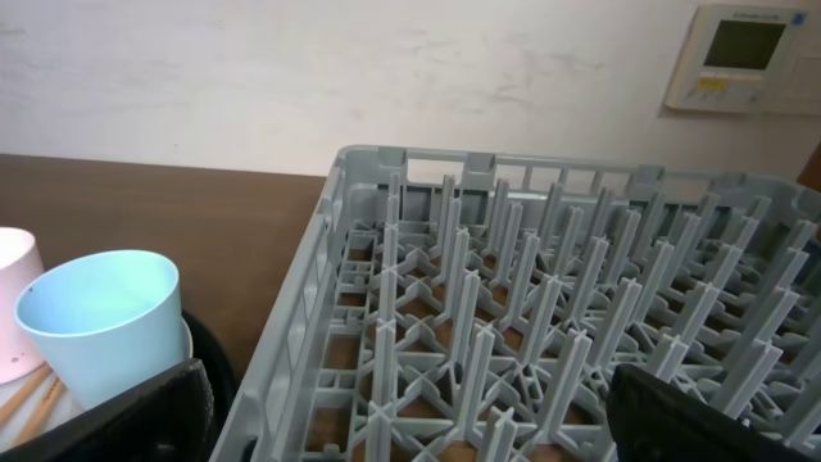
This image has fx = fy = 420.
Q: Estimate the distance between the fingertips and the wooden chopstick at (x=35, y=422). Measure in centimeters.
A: 28.5
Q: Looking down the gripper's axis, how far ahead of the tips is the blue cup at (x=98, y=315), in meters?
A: 0.145
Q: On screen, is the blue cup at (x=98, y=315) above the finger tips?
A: yes
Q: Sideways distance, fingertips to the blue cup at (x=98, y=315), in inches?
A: 7.8 left
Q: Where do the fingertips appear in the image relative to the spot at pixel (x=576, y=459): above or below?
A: above
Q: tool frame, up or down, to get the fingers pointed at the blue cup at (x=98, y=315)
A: down
